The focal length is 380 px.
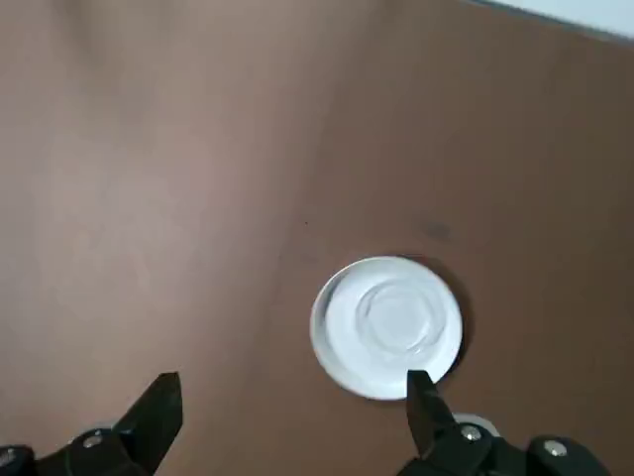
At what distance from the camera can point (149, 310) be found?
21.42 inches

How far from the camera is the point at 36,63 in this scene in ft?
1.713

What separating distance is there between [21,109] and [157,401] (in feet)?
1.974

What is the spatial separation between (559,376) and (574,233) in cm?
17.7

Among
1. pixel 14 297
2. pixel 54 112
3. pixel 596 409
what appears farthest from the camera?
pixel 14 297

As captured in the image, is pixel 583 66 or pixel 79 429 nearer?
pixel 583 66

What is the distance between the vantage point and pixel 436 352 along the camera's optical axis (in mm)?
482

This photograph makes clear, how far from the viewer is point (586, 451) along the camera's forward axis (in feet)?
0.286

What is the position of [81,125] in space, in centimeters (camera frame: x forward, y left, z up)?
(52.4, 32.6, 15.7)

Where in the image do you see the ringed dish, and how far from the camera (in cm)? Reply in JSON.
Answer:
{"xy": [386, 325], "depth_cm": 49.2}

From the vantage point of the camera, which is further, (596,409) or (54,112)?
(54,112)

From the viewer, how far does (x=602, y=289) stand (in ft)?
1.467

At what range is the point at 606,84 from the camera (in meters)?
0.420

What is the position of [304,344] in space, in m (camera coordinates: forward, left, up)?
(0.515, 0.018, -0.141)

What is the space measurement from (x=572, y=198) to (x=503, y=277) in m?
0.118

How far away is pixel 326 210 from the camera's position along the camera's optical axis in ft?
1.599

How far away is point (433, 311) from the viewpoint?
0.478m

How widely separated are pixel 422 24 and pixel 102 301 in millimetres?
563
